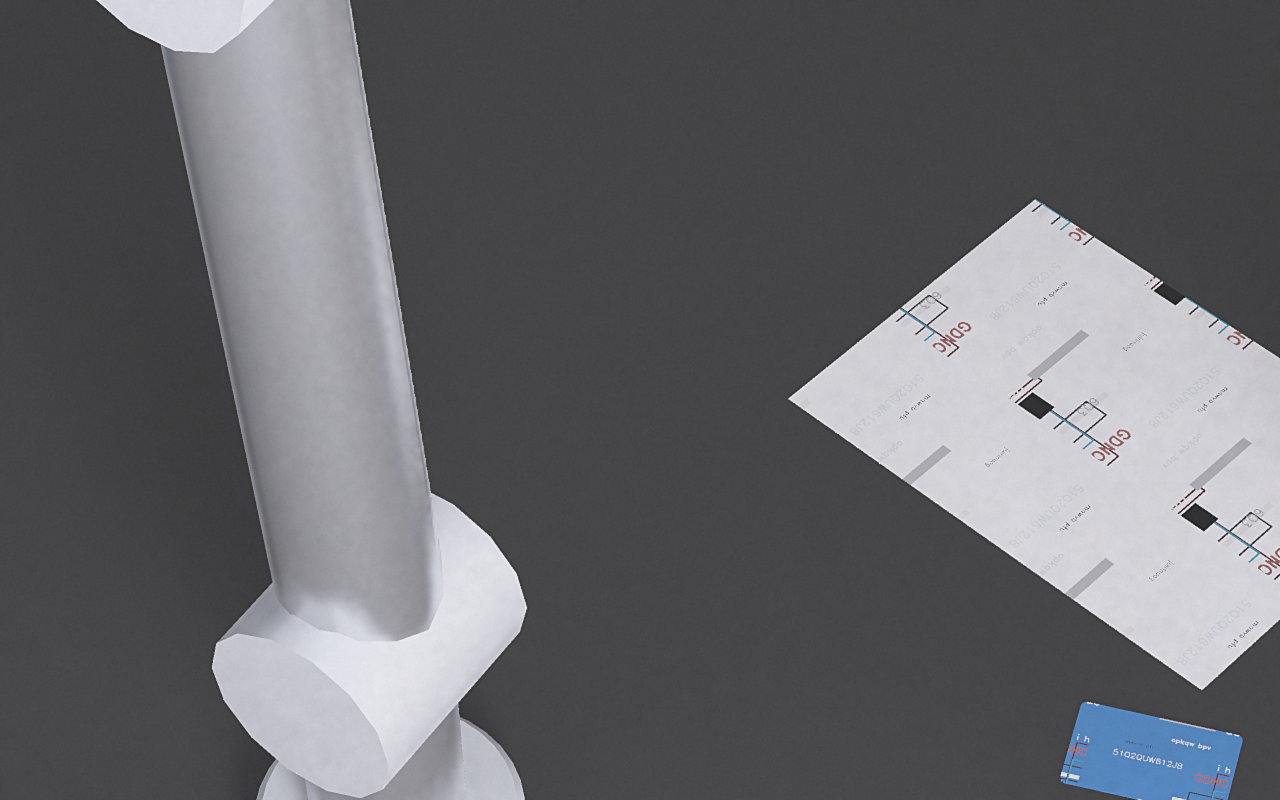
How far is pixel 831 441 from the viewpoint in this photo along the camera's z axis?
96.13 inches

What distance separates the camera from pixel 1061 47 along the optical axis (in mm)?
2641

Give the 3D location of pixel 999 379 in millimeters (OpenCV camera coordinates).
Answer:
(201, -11, 2469)

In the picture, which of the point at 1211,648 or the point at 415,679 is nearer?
the point at 415,679

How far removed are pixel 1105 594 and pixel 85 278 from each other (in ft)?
2.02

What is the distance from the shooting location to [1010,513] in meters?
2.40

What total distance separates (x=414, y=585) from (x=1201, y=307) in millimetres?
621

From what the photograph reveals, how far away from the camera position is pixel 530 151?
2594 millimetres

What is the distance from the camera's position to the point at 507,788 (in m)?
2.25

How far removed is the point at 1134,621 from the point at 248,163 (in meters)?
0.69

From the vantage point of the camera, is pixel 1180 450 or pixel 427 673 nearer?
pixel 427 673

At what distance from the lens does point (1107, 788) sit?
228.2cm

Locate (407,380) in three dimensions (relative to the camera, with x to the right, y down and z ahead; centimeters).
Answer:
(-10.5, -0.9, 199.3)

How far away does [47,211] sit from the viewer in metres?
2.57

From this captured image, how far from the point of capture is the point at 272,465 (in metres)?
2.00

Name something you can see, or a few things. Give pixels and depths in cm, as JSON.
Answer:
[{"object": "card", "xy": [1149, 756], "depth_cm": 229.5}]

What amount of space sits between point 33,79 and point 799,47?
18.05 inches
